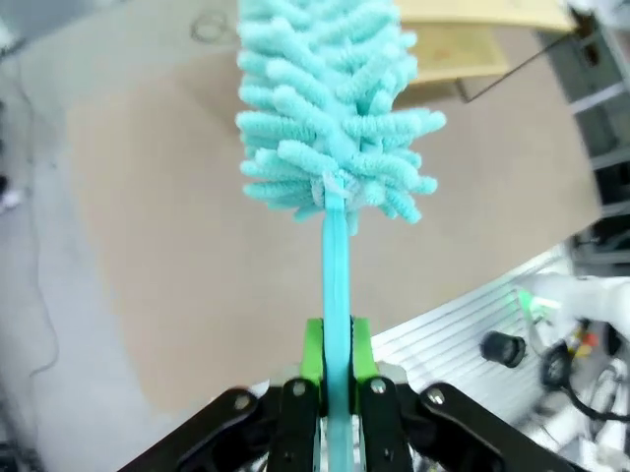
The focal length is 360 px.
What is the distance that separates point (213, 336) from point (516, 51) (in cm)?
98.3

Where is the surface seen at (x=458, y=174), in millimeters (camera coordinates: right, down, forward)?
(292, -137, 685)

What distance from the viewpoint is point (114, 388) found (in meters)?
0.996

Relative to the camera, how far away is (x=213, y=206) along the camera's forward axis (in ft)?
1.948

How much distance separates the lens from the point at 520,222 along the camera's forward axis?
0.713 m

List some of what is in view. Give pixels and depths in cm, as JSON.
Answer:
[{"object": "shelf", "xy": [458, 53], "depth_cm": 51.7}, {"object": "table", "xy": [198, 216], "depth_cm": 58.9}]

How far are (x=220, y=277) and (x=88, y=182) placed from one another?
30.4 cm

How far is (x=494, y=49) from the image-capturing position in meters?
0.534

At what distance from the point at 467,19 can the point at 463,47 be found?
0.777 ft

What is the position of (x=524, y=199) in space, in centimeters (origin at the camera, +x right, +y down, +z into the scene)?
(47.6, -9.6, 71.8)

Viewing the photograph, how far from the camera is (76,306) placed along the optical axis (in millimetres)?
964

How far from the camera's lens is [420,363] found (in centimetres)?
80.5

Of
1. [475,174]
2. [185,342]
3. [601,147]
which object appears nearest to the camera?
[185,342]

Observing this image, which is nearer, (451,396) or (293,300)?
(451,396)

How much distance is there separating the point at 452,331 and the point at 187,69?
2.726 feet

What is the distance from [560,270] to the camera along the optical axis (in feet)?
2.934

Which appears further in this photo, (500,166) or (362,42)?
(500,166)

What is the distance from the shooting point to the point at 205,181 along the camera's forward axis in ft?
1.943
